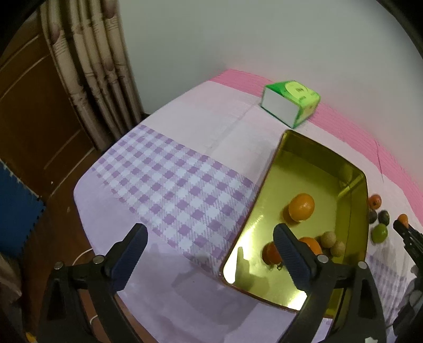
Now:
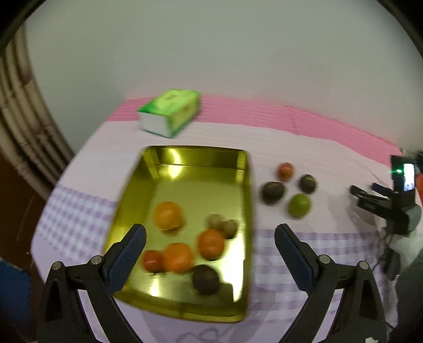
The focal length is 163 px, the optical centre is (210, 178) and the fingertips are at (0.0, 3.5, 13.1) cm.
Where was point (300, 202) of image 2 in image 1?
[382, 231]
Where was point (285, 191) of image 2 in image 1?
[376, 219]
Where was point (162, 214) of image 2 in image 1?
[302, 206]
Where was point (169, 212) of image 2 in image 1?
[308, 206]
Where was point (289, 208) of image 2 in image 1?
[373, 233]
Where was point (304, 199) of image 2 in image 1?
[384, 230]
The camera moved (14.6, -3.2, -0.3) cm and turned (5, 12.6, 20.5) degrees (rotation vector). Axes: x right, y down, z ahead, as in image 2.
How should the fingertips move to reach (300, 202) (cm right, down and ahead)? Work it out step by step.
Match in image 1: (382, 231)
Lens distortion: too large to triangulate
Depth ≈ 20.9 cm
Right of the camera ≈ 13.0 cm
Down from the camera ≈ 3.4 cm
From the fingertips = (right, down, depth) − fingertips = (13.0, 3.4, 20.9) − (0.0, 3.5, 13.1) = (13.0, -0.1, 7.8) cm
Is that point where the fingertips would close? no
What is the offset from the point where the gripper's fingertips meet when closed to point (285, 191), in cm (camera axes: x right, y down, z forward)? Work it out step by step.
Match in image 1: (376, 219)
Lens distortion: too large to triangulate
Depth ≈ 23.0 cm
Right of the camera ≈ 11.5 cm
Down from the camera ≈ 2.1 cm
From the fingertips = (right, down, depth) − fingertips = (11.5, 2.1, 23.0) − (0.0, 3.5, 13.1) = (11.5, -1.4, 9.9) cm
Is that point where the fingertips would close? no
